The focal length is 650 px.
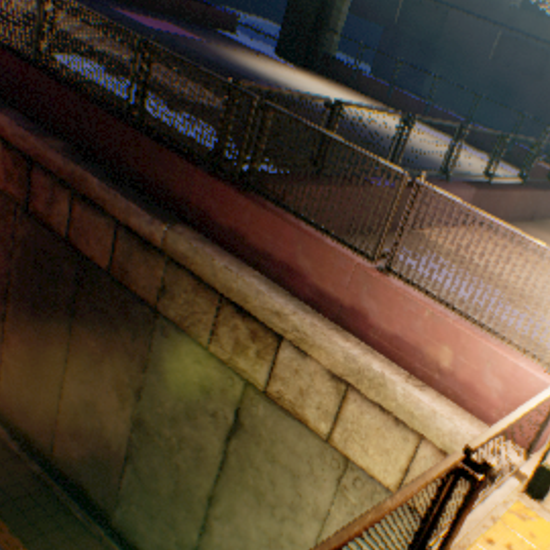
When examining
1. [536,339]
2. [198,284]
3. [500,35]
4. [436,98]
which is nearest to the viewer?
[536,339]

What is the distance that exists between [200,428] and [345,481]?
9.33 ft

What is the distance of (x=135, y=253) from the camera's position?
35.4 ft

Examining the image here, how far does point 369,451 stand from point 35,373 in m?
7.84

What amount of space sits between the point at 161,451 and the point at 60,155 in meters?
5.02

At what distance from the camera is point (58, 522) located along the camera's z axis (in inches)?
491

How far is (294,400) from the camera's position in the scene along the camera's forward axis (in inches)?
348

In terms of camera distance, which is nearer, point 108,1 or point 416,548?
point 416,548

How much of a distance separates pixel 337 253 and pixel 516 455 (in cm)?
333

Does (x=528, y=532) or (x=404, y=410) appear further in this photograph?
(x=404, y=410)

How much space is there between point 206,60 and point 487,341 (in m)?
22.1

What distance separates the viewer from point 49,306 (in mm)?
12770

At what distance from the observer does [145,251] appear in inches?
418

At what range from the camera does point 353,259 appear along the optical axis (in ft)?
27.1

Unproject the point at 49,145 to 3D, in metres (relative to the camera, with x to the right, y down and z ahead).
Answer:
(-3.48, -1.97, 11.69)

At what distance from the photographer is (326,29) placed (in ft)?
114

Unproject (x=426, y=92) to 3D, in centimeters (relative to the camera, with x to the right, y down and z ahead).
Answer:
(1010, -1165, 4311)

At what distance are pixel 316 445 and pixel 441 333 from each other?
8.22ft

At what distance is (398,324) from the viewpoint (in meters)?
7.80

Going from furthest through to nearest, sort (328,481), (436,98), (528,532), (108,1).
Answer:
(436,98) > (108,1) > (328,481) > (528,532)

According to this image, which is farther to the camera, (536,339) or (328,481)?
(328,481)

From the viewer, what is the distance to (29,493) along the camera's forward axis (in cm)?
1298

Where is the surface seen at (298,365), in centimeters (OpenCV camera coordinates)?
(35, 124, 871)
